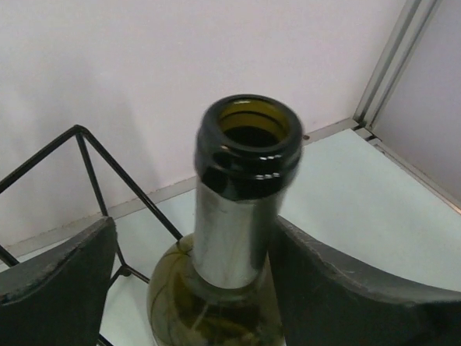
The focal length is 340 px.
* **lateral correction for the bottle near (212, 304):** Right
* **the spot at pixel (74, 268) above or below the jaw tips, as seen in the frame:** Below
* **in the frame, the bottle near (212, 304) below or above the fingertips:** Below
